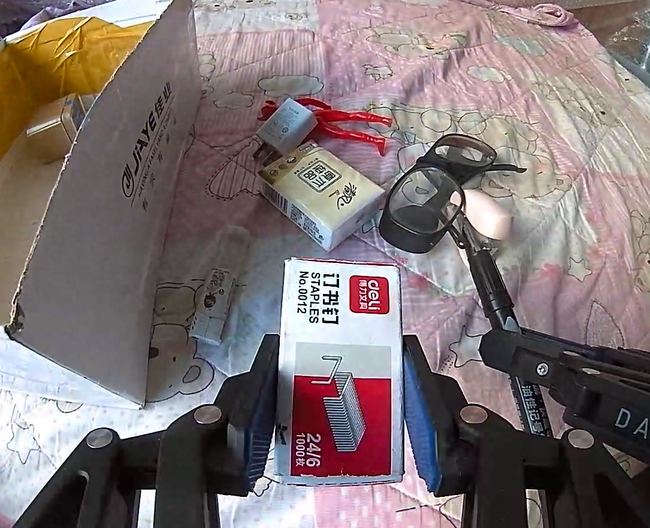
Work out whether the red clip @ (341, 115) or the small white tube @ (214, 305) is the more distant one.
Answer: The red clip lies farther out.
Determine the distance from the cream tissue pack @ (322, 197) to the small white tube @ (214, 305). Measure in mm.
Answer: Straight line: 98 mm.
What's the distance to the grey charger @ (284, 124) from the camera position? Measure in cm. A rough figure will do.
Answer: Estimated at 28 cm.
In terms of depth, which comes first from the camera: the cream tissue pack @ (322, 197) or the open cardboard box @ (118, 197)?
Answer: The open cardboard box is nearer.
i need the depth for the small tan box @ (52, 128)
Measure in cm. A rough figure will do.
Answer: I'd say 25 cm.
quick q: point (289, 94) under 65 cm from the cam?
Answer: Yes
